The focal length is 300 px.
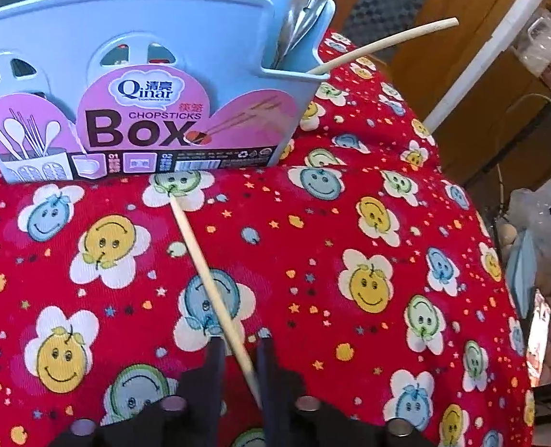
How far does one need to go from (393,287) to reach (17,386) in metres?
0.20

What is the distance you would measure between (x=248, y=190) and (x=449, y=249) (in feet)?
0.52

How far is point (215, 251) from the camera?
138mm

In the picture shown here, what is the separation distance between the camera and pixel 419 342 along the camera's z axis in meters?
0.15

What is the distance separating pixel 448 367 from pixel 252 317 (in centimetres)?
12.9

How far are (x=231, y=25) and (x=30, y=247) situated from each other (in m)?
0.14

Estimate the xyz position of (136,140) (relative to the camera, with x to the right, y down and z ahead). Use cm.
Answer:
(-6.7, -4.3, 13.3)

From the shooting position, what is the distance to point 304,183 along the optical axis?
0.19m

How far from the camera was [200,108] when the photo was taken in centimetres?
12.8

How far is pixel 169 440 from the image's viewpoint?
54 millimetres

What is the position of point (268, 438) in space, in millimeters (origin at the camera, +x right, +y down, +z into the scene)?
(0, 55, 62)

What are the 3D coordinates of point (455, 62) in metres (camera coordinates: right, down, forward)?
(0.840, -0.779, 1.043)

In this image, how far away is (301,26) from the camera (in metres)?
0.15

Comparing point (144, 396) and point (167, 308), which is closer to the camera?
point (144, 396)

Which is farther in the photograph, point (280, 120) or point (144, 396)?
point (280, 120)

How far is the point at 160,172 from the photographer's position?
0.16m

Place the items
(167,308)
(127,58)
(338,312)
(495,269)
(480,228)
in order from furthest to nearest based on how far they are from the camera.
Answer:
1. (480,228)
2. (495,269)
3. (338,312)
4. (167,308)
5. (127,58)

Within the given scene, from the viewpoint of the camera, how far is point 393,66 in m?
1.20

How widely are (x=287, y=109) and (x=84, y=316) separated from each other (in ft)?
0.46

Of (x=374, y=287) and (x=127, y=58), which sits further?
(x=374, y=287)

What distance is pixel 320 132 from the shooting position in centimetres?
24.5

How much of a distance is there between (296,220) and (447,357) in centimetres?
12.8

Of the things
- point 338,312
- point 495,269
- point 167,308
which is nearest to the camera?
point 167,308
